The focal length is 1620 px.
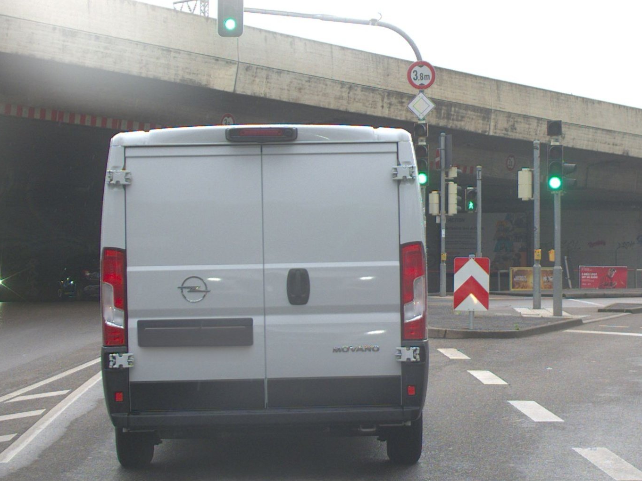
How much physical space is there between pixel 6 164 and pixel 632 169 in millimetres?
23055

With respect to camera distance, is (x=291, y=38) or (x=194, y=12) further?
(x=291, y=38)

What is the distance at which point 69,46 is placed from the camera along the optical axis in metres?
36.2

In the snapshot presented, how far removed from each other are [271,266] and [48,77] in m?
30.1

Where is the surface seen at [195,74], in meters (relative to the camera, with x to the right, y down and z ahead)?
(-3.04, -4.01, 39.24)

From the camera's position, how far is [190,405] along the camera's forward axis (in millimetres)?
9657

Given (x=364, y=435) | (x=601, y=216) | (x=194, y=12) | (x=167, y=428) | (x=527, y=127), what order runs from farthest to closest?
(x=601, y=216)
(x=527, y=127)
(x=194, y=12)
(x=364, y=435)
(x=167, y=428)

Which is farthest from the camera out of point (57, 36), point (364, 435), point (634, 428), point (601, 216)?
point (601, 216)

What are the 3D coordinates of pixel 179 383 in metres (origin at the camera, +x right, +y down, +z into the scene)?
(-0.85, 0.85, 9.68)

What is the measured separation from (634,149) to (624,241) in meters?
12.8

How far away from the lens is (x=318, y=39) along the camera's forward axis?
42831mm

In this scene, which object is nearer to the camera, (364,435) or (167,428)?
(167,428)

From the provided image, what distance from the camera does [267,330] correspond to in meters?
9.69

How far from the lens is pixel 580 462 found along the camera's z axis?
425 inches

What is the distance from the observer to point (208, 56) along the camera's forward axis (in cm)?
3958

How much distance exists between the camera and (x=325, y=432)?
967 centimetres

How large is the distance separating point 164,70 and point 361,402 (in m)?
29.5

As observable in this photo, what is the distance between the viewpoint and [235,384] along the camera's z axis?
968cm

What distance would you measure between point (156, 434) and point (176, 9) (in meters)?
30.1

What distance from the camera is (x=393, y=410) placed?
9648 mm

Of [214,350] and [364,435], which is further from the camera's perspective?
[364,435]

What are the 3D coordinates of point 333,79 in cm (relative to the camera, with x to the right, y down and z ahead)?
(33, -428, 4311)

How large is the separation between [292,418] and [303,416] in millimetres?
63
